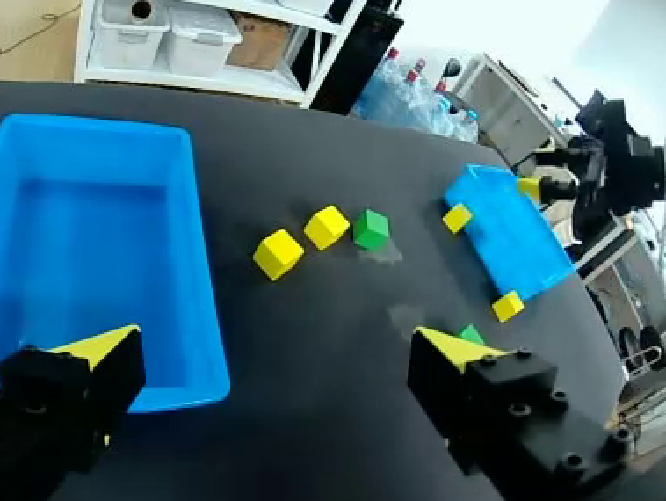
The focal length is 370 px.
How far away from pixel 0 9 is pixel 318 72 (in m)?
2.056

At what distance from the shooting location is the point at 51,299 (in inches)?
8.60

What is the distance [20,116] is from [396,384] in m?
0.417

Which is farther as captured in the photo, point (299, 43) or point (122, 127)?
point (299, 43)

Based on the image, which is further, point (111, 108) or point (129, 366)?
point (111, 108)

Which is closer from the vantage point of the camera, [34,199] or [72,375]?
[72,375]

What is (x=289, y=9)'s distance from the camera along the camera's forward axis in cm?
131.8

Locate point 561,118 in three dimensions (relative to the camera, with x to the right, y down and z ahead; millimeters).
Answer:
(1595, -807, 2057)

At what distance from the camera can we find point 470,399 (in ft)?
0.261

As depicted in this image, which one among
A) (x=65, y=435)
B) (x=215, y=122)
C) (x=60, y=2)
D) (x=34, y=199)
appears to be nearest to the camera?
(x=65, y=435)

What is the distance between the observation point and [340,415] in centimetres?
29.8

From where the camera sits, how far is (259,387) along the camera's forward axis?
278 mm

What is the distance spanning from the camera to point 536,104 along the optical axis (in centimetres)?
216.1

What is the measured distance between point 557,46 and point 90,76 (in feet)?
10.912

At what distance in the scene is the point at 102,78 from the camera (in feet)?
3.938

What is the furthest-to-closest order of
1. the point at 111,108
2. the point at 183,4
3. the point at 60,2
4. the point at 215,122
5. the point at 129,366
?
the point at 60,2, the point at 183,4, the point at 215,122, the point at 111,108, the point at 129,366

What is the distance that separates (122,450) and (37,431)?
0.197 metres

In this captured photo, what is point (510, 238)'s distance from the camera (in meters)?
0.495

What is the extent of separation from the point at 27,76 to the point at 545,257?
1.986m

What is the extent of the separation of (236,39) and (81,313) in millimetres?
1475

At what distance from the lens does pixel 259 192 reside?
0.398m

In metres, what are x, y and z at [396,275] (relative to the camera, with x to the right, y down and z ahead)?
(0.075, 0.030, 0.433)

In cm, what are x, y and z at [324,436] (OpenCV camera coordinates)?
(-0.2, 15.5, 28.0)
